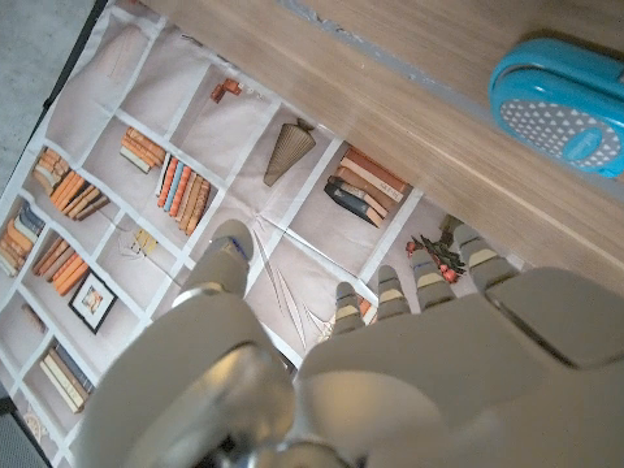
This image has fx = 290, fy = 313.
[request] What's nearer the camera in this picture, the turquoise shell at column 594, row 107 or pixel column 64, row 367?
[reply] turquoise shell at column 594, row 107
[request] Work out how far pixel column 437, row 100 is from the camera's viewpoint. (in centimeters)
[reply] 25.6
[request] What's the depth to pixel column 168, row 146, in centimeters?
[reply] 64.3
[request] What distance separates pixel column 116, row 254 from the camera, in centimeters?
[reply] 64.6
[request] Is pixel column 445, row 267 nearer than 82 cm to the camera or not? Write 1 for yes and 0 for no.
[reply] 1
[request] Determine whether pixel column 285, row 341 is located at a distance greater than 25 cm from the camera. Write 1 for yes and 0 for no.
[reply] 1
